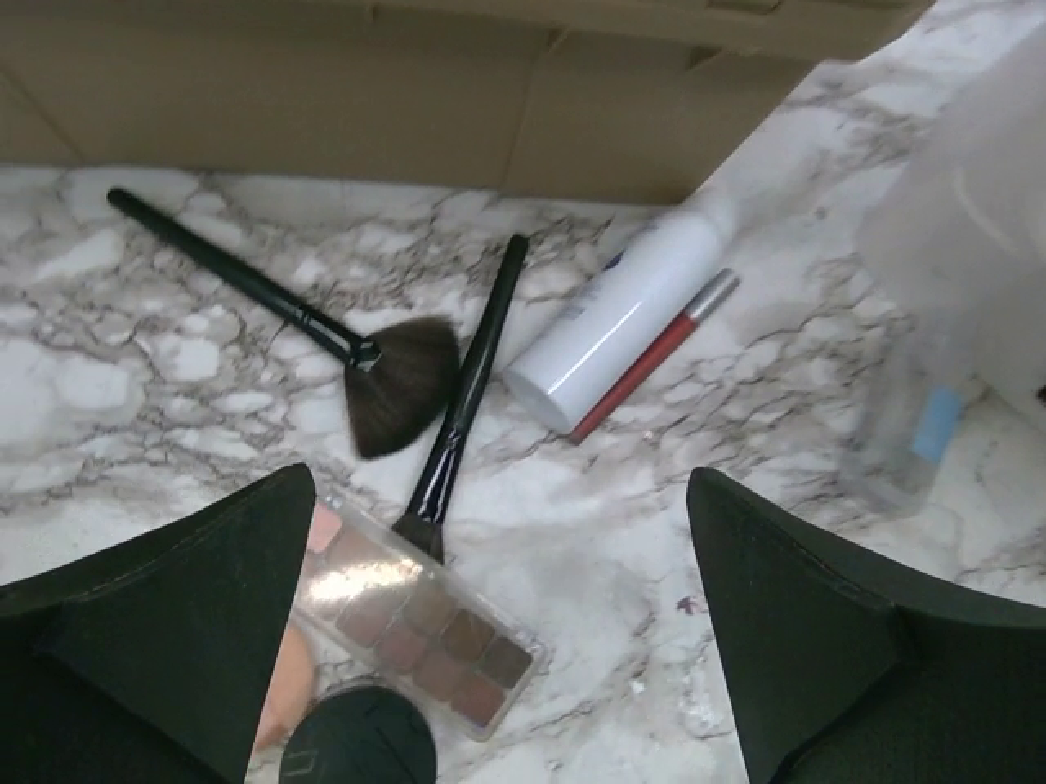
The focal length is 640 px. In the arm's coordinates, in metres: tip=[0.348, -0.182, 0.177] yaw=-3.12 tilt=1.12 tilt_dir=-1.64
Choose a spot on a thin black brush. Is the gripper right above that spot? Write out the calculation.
Thin black brush: pixel (401, 368)
Where the gripper would land: (447, 519)
Offset right in the image ~ -0.025 m
Offset up in the image ~ 0.072 m
Image right, in the arm's axes = (cos(yaw), sin(yaw)) = (cos(-3.12), sin(-3.12)) = (-1.000, -0.022)
Image up, in the arm's axes = (-sin(yaw), cos(yaw)) = (0.022, -1.000)
Move = offset right * image right + offset up * image up = -0.025 * (-1.000, -0.022) + 0.072 * (0.022, -1.000) = (0.027, -0.071) m
Target = tip + move = (0.348, -0.182) + (0.027, -0.071) = (0.375, -0.253) m
Distance to move = sqrt(0.027**2 + (-0.071)**2) = 0.076 m
Lined up (within 0.02 m)? 0.076 >= 0.02, so no
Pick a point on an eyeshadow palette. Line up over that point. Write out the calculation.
Eyeshadow palette: pixel (376, 595)
Where the gripper would land: (447, 519)
Offset right in the image ~ -0.032 m
Offset up in the image ~ -0.034 m
Image right, in the arm's axes = (cos(yaw), sin(yaw)) = (cos(-3.12), sin(-3.12)) = (-1.000, -0.022)
Image up, in the arm's axes = (-sin(yaw), cos(yaw)) = (0.022, -1.000)
Move = offset right * image right + offset up * image up = -0.032 * (-1.000, -0.022) + (-0.034) * (0.022, -1.000) = (0.031, 0.035) m
Target = tip + move = (0.348, -0.182) + (0.031, 0.035) = (0.379, -0.147) m
Distance to move = sqrt(0.031**2 + 0.035**2) = 0.047 m
Lined up already (within 0.02 m)? 0.047 >= 0.02, so no
